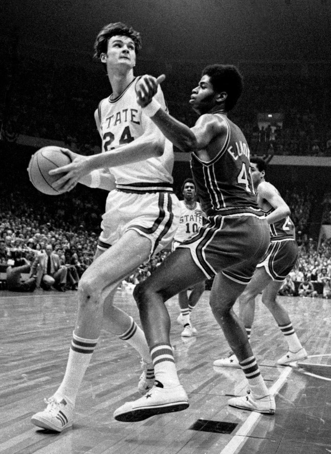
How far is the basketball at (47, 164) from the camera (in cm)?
290.0
